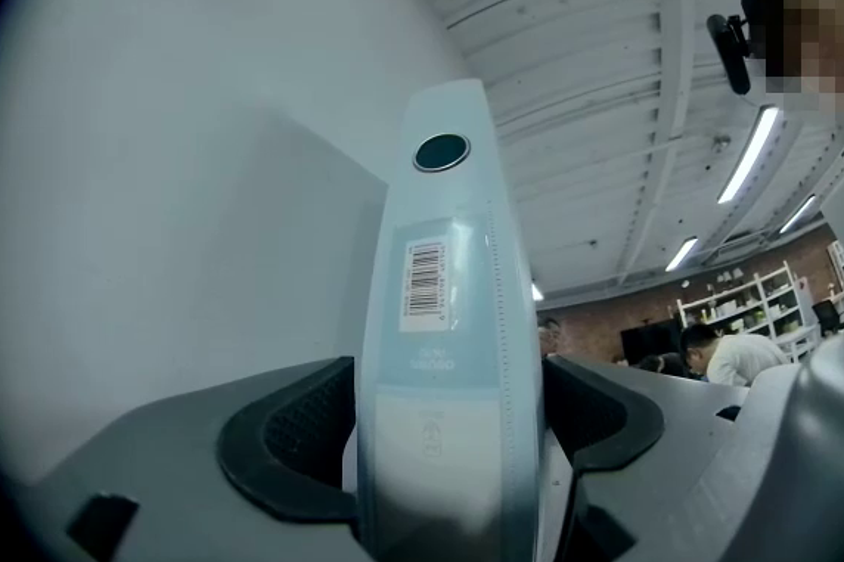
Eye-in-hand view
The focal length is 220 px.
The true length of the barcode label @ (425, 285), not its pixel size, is 1.3 inches.
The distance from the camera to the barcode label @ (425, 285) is 3.0 inches.
